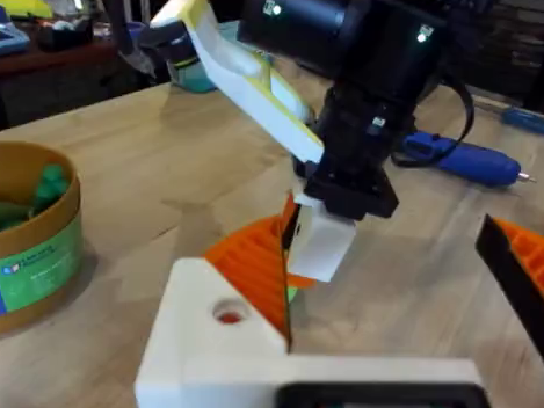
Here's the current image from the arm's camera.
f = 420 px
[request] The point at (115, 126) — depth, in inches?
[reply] 24.7 inches
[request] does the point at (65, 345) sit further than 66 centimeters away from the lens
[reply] nope
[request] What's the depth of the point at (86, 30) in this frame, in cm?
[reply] 120.7 centimeters
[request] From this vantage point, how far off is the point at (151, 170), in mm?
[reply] 536 millimeters
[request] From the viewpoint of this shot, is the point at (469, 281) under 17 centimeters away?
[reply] nope
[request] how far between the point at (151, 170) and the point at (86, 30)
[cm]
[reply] 88.6 centimeters
